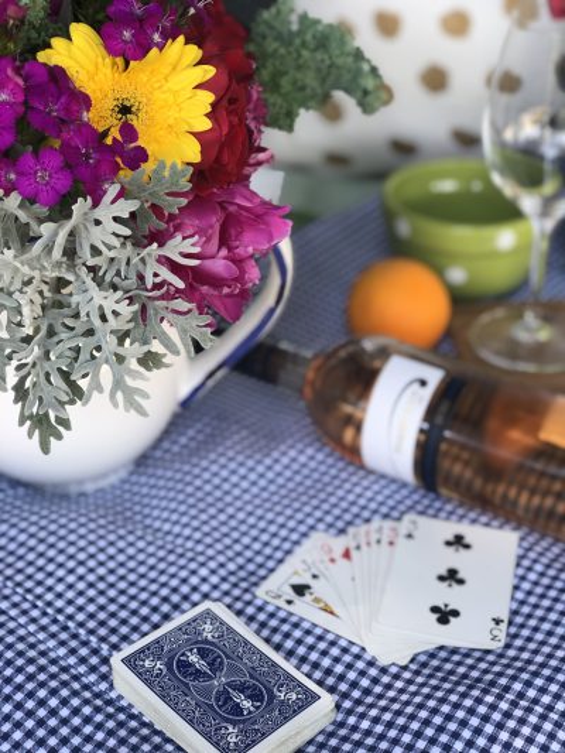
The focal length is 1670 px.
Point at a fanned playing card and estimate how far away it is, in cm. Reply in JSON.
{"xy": [401, 587], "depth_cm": 99.9}
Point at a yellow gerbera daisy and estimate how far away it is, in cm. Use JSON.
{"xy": [140, 92], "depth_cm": 88.1}
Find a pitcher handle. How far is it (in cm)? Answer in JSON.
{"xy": [242, 328], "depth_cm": 108.2}
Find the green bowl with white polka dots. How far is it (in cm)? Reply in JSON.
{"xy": [458, 226], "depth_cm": 124.9}
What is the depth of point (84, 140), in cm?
85.8
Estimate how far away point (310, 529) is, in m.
1.056
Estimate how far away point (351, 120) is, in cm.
148.4
